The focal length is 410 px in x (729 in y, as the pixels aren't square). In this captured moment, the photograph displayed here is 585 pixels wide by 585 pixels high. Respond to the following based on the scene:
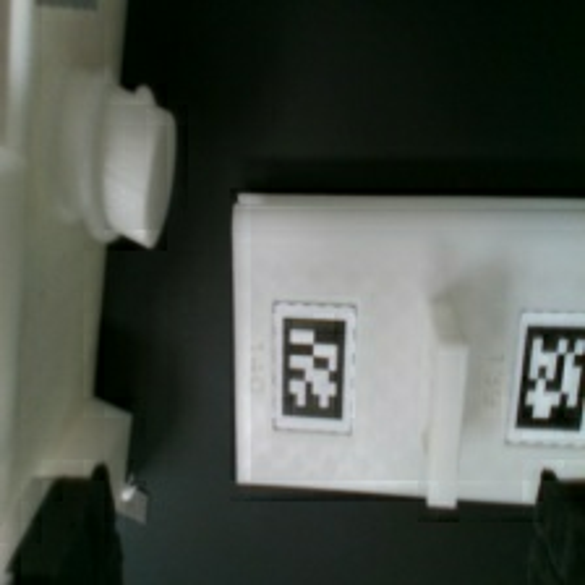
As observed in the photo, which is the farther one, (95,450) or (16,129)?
(95,450)

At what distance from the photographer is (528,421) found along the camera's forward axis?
13.1 centimetres

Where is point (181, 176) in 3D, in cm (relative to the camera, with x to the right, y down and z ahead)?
(-3.8, -2.1, 13.5)

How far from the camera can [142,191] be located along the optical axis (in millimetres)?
97

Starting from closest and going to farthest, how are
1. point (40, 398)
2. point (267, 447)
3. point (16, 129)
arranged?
point (16, 129) < point (40, 398) < point (267, 447)

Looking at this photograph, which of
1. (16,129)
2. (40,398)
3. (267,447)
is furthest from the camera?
(267,447)

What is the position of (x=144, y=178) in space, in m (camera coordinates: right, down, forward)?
(-0.036, -0.014, 0.097)

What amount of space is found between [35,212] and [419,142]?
0.105 metres

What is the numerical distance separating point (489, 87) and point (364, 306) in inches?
2.07

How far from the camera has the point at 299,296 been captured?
127mm

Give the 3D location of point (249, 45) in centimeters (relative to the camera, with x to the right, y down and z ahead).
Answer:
(-1.4, -4.2, 12.6)

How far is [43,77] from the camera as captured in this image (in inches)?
3.61

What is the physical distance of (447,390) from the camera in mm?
111

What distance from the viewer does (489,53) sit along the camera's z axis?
0.123m

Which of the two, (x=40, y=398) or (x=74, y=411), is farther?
(x=74, y=411)

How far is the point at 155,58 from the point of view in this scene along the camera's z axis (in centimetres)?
12.9

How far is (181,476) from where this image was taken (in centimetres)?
15.7

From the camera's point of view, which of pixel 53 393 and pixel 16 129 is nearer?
pixel 16 129

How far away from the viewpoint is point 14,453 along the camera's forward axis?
0.105 metres

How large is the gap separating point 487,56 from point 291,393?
0.083 metres

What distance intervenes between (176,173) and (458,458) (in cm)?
9.9

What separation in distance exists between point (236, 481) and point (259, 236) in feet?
0.197

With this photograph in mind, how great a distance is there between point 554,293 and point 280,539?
0.346 ft
